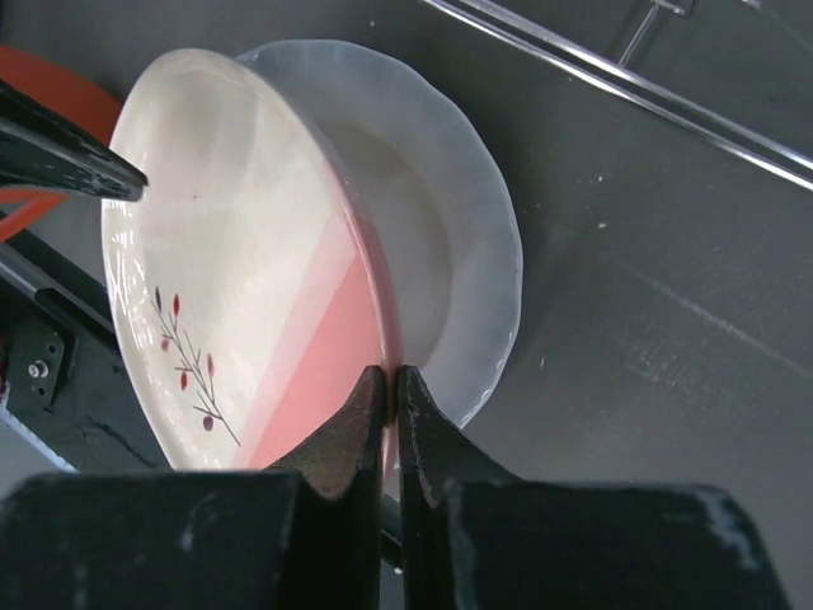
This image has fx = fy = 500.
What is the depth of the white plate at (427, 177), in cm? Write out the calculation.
Physical size ≈ 15.8 cm
Edge pixels: (328, 41), (505, 363)
Size in pixels = √((505 - 328)² + (363 - 41)²) = 367 px
Distance from the camera = focal length · physical size / size in pixels = 500 · 15.8 / 367 = 21.5 cm
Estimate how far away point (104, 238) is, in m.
0.246
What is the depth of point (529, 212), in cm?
23.7
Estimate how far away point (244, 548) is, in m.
0.031
